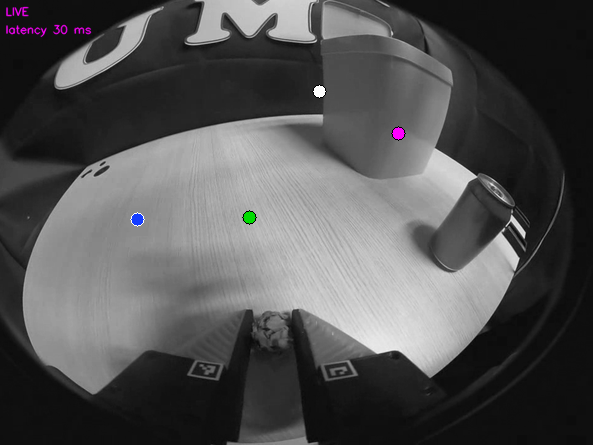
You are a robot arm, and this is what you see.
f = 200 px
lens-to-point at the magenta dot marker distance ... 0.232 m
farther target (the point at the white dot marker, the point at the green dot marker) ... the point at the white dot marker
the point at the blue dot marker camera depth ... 0.201 m
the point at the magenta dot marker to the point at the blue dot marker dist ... 0.388 m
